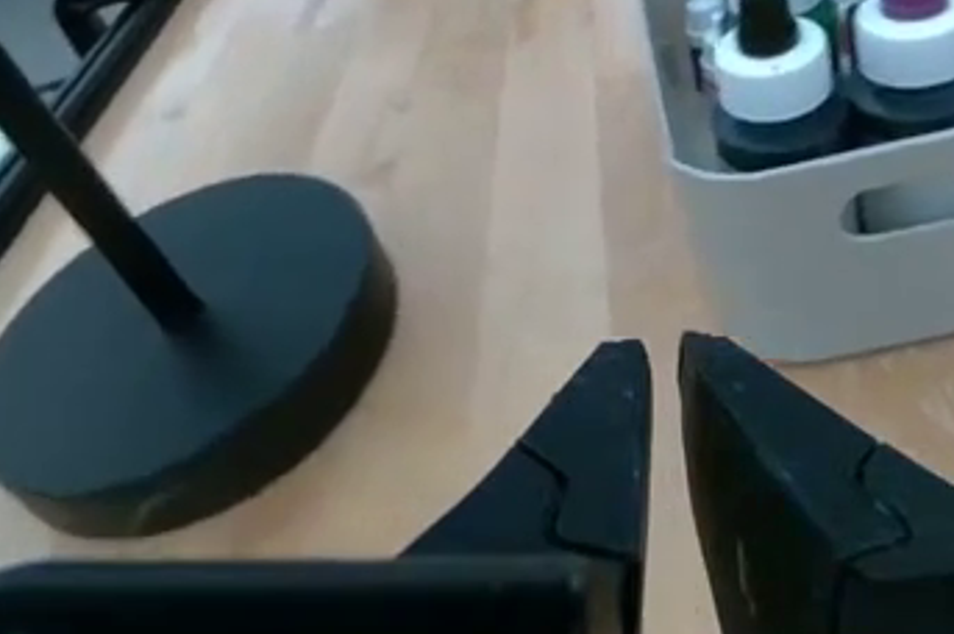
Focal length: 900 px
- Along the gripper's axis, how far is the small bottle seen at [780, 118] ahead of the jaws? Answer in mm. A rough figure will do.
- 115 millimeters
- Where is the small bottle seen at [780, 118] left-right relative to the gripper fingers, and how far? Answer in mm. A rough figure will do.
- right by 40 millimeters
